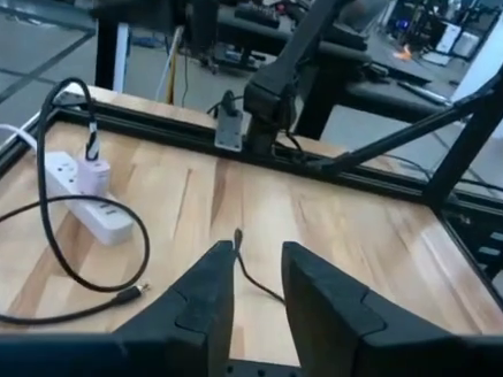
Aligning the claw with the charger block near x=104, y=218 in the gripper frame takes 154 mm left and 125 mm down.
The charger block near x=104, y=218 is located 366 mm from the end effector's fingertips.
